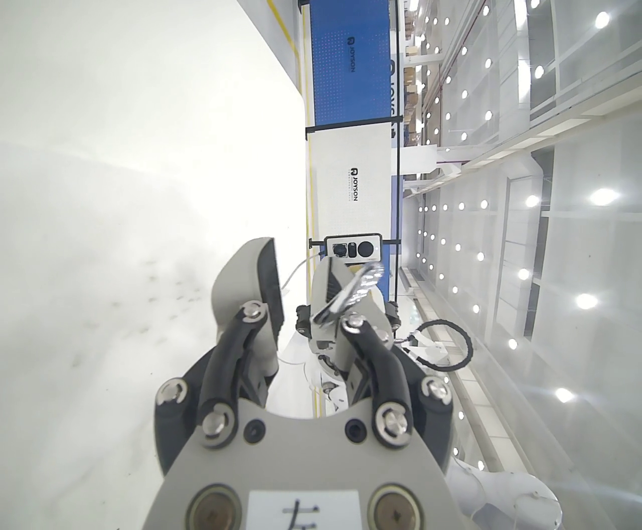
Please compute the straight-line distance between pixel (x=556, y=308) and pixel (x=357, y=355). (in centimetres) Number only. 518.8
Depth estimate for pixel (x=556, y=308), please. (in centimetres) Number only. 352.8
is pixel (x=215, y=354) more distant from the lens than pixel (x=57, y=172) no
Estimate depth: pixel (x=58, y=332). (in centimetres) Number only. 13.4
